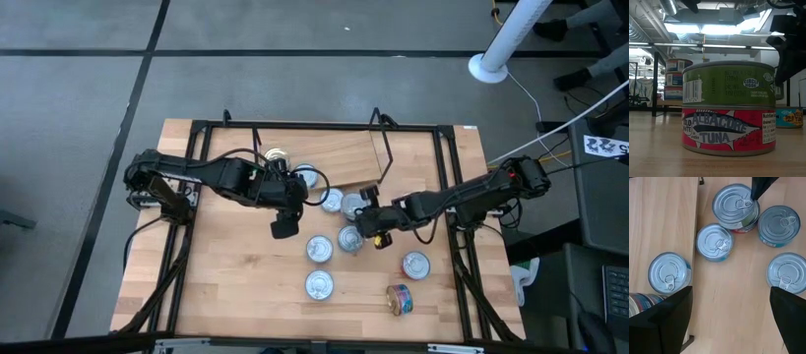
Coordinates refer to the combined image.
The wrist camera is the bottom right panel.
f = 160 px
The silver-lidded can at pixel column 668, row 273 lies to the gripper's left.
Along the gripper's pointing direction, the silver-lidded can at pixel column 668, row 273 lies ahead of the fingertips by 0.201m.
